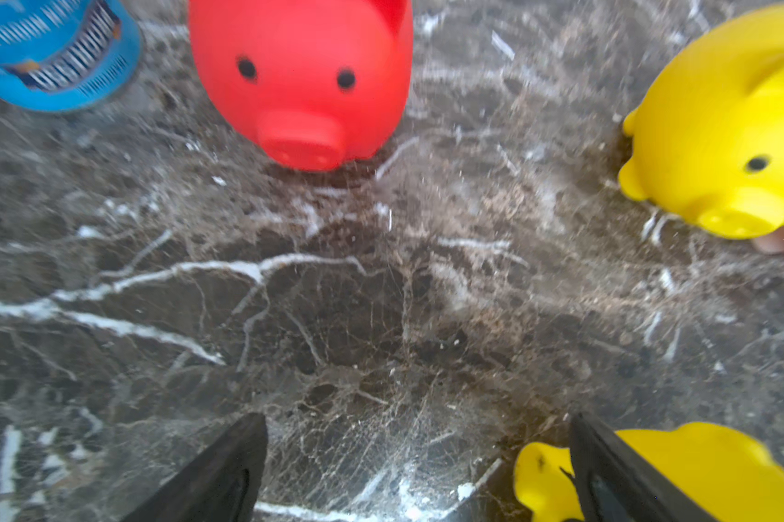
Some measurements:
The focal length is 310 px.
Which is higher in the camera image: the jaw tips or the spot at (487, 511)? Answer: The jaw tips
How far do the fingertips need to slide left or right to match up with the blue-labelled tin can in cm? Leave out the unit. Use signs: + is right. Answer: -17.8
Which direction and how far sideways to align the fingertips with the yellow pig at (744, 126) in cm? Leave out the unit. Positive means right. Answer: 15.9
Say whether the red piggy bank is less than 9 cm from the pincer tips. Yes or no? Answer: No
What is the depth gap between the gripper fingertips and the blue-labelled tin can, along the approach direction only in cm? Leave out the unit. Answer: 12.2
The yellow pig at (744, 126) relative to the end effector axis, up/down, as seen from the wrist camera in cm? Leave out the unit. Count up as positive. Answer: 7.3
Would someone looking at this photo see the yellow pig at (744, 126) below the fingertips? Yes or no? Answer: No
